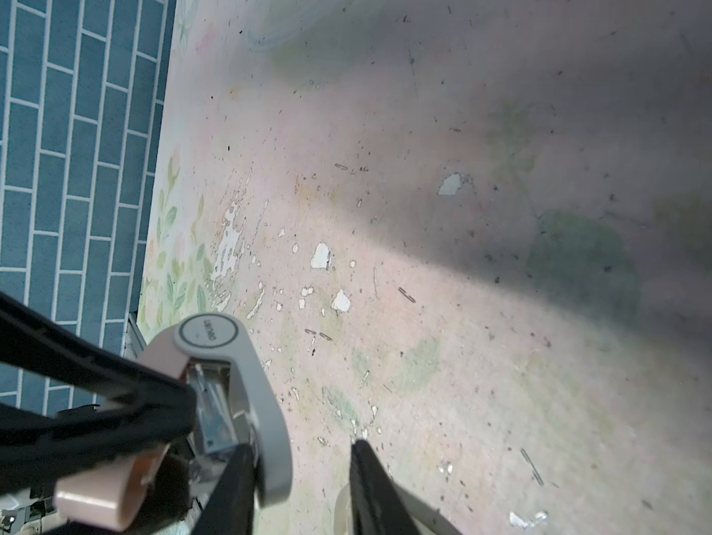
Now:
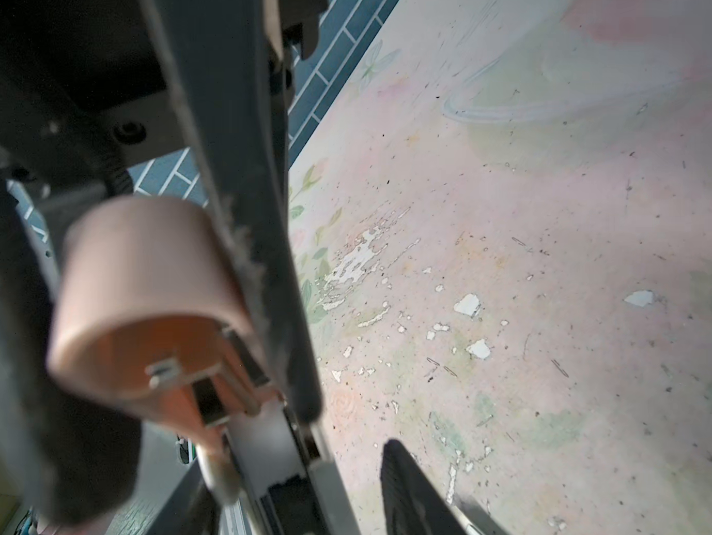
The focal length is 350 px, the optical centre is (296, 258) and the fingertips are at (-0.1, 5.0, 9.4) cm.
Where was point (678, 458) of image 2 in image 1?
[522, 354]
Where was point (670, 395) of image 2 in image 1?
[500, 286]
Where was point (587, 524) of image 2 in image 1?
[468, 458]
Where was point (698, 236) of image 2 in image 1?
[481, 89]
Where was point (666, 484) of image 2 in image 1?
[519, 388]
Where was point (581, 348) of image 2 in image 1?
[418, 265]
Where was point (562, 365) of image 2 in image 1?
[407, 290]
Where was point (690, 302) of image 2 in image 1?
[492, 171]
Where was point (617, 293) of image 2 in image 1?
[431, 188]
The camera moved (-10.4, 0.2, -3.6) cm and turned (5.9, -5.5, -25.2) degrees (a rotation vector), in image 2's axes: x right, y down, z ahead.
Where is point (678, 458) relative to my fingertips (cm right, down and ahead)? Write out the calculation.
Match in image 1: (522, 354)
Lens distortion: small
Without the rotation = (522, 354) rotated by (-5.9, 5.5, 25.2) degrees = (505, 508)
Disparity in x = 505 - 678 = -173 px
Pixels from centre = 505 - 296 = 209 px
Depth = (focal length * move right - pixels from centre * move ahead) / disparity = (350 * (-10.4) - 209 * (-3.6)) / (-173) = (-3640 - (-752.4)) / (-173) = -2887.6 / (-173) = 16.7 cm
Right of the camera ≈ 18.4 cm
Down from the camera ≈ 8.9 cm
From the fingertips = (right, down, depth) - fingertips = (18.4, 8.9, 16.7) - (-0.1, 5.0, 9.4) = (18.5, 3.9, 7.3) cm
Between the fingers? no
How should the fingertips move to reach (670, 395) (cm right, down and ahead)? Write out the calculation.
Match in image 1: (500, 286)
Lens distortion: small
Without the rotation = (500, 286) rotated by (-5.9, 5.5, 25.2) degrees = (510, 425)
Disparity in x = 510 - 670 = -160 px
Pixels from centre = 510 - 296 = 214 px
Depth = (focal length * move right - pixels from centre * move ahead) / disparity = (350 * (-10.4) - 214 * (-3.6)) / (-160) = (-3640 - (-770.4)) / (-160) = -2869.6 / (-160) = 17.9 cm
Right of the camera ≈ 19.3 cm
Down from the camera ≈ 6.5 cm
From the fingertips = (right, down, depth) - fingertips = (19.3, 6.5, 17.9) - (-0.1, 5.0, 9.4) = (19.4, 1.5, 8.5) cm
Between the fingers? no
